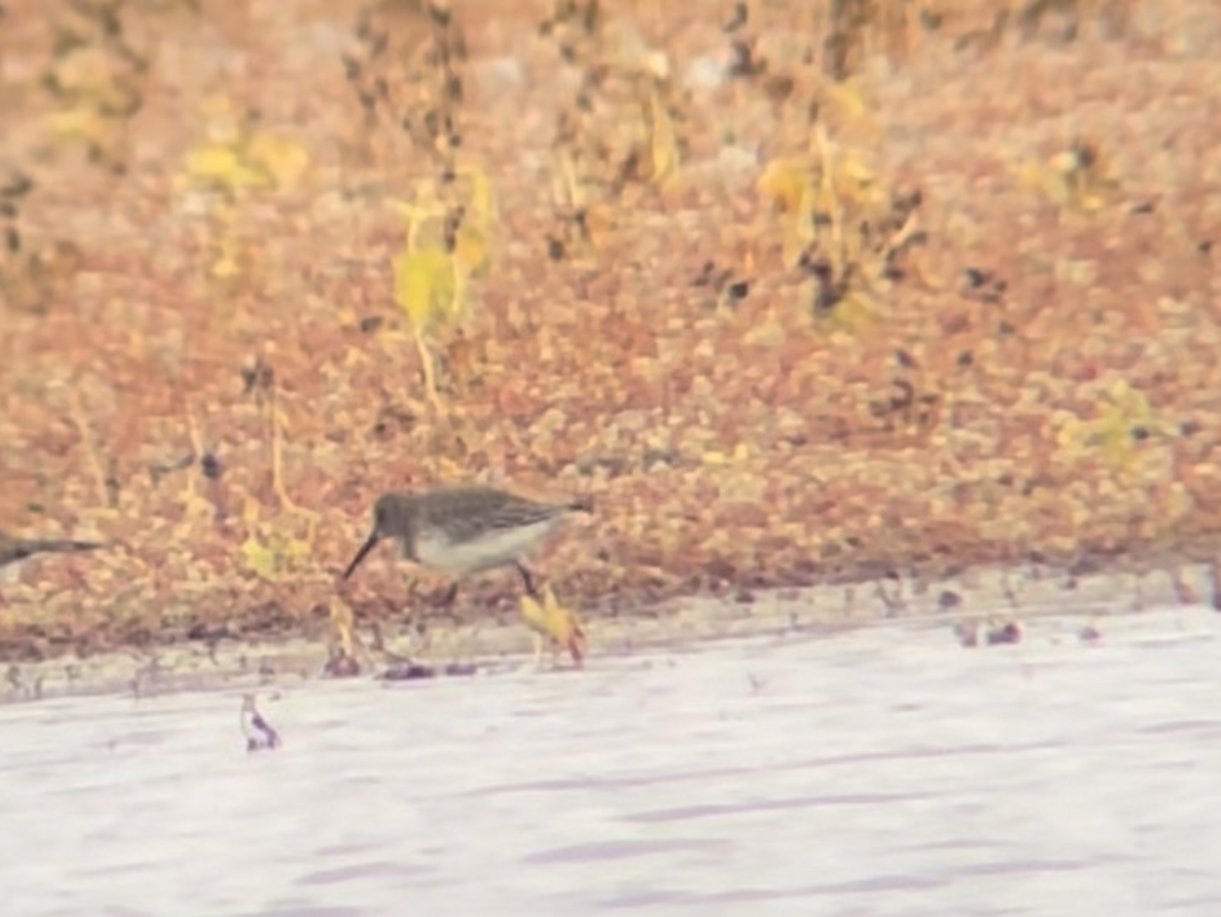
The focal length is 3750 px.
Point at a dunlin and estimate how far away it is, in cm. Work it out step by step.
Pixel: (466, 530)
Edge pixels: (367, 535), (589, 511)
Size in pixels = sqrt((589 - 367)^2 + (535 - 511)^2) = 223 px
True size ≈ 18.8 cm
Depth = focal length * true size / size in pixels = 3750 * 18.8 / 223 = 316.1 cm
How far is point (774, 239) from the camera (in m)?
3.275
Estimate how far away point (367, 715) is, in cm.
298.6
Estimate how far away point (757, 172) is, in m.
3.262
